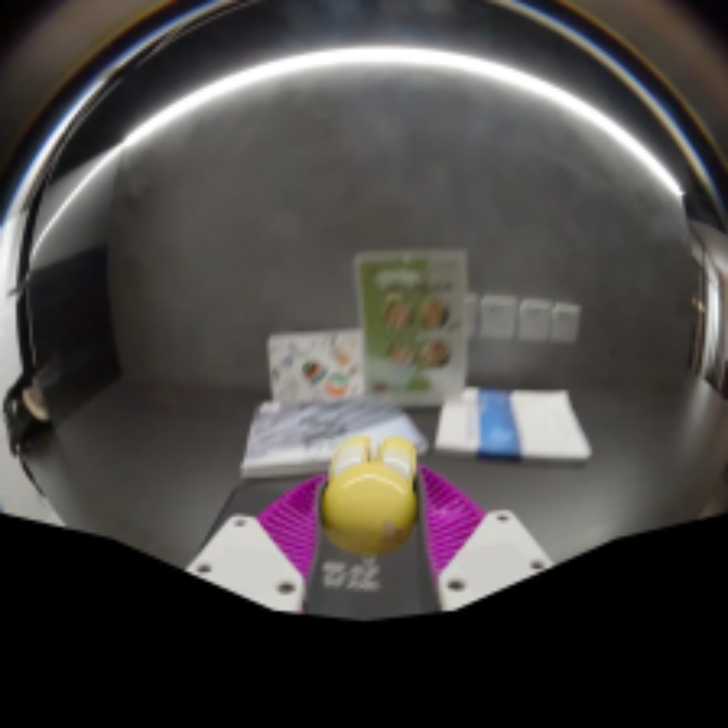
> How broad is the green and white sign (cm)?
approx. 20 cm
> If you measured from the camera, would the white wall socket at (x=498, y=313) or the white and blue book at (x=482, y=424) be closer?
the white and blue book
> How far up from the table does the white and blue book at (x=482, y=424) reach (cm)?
approx. 3 cm
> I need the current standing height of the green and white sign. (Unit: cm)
approx. 31 cm
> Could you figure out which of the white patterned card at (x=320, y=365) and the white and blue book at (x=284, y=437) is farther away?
the white patterned card
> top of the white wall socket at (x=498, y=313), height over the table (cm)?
approx. 24 cm
